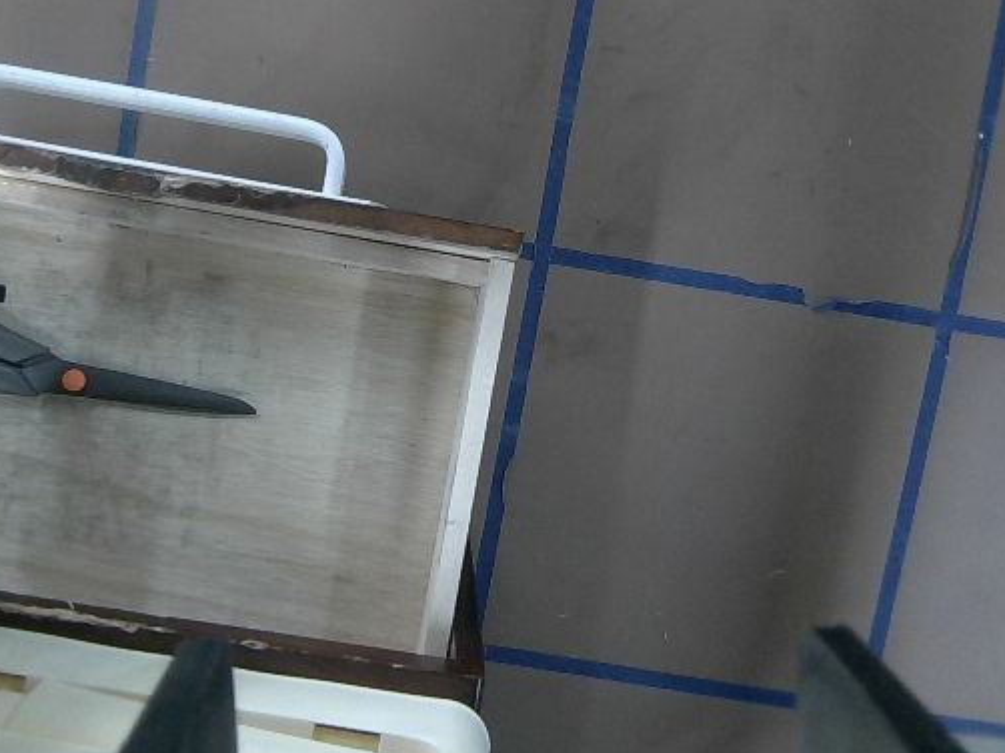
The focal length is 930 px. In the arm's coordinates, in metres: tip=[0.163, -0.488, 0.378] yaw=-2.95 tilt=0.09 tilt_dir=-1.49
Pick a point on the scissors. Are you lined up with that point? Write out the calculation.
Scissors: pixel (21, 369)
Spot straight below the gripper: (470, 447)
Offset right in the picture ≈ -0.195 m
Offset up in the picture ≈ 0.034 m
Picture right, in the arm's axes = (cos(yaw), sin(yaw)) = (cos(-2.95), sin(-2.95)) = (-0.982, -0.190)
Picture up, in the arm's axes = (-sin(yaw), cos(yaw)) = (0.190, -0.982)
Move = offset right * picture right + offset up * picture up = -0.195 * (-0.982, -0.190) + 0.034 * (0.190, -0.982) = (0.198, 0.004) m
Goal = tip + move = (0.163, -0.488) + (0.198, 0.004) = (0.361, -0.484) m
Length of the move = sqrt(0.198^2 + 0.004^2) = 0.198 m
Lined up (within 0.02 m)? 0.198 >= 0.02, so no
